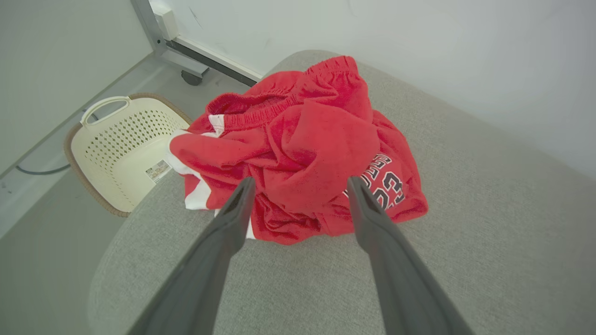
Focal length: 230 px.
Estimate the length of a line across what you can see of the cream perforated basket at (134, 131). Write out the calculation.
Actual size ≈ 26.6 cm
Endpoints: (85, 187), (164, 98)
Size in the image = sqrt((164 - 85)^2 + (187 - 98)^2) = 119 px
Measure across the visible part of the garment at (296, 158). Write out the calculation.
Actual size ≈ 25.9 cm
Endpoints: (184, 188), (400, 131)
Size in the image = sqrt((400 - 184)^2 + (188 - 131)^2) = 223 px
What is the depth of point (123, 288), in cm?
22.2
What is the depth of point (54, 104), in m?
0.519
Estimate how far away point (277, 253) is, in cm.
23.0
